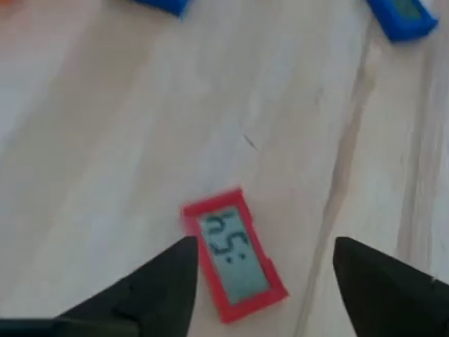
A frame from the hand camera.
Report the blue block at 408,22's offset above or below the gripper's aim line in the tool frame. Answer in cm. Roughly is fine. 9 centimeters up.
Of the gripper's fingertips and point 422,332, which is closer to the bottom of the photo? Point 422,332.
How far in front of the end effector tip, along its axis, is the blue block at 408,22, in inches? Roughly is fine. 7 inches.
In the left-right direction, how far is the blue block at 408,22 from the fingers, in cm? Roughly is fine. 12 centimeters right.
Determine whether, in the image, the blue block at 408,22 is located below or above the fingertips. Above.
